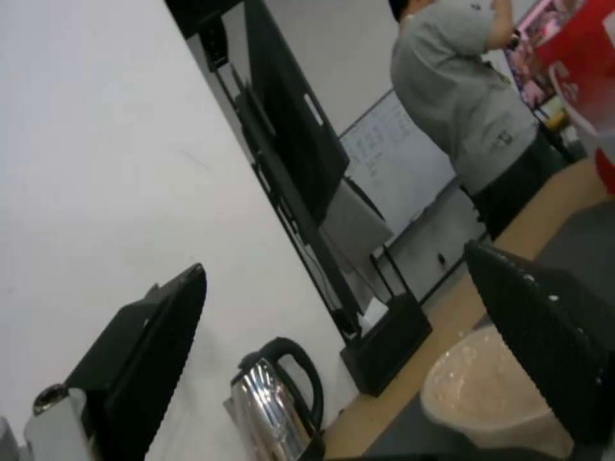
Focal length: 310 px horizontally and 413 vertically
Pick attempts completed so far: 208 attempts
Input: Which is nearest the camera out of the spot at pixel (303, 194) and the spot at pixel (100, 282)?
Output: The spot at pixel (100, 282).
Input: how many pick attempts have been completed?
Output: 208 pick attempts have been completed so far.
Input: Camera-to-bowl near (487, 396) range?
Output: The depth is 39.5 cm.
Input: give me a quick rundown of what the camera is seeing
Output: A tilted indoor view shows a tabletop between two black gripper fingers, with a shiny metal container with a black handle, a pale bowl-like object and a red and white container. Behind them are a large black screen on a stand, a whiteboard with writing and a person standing with their face out of frame.
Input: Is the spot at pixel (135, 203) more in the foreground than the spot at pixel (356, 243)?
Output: yes
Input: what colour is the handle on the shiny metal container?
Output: Black
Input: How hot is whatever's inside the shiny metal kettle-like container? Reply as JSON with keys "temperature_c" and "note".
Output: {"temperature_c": null, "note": "can't tell the temperature from a photo"}
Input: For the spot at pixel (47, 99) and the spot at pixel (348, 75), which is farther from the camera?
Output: It would be the spot at pixel (348, 75).
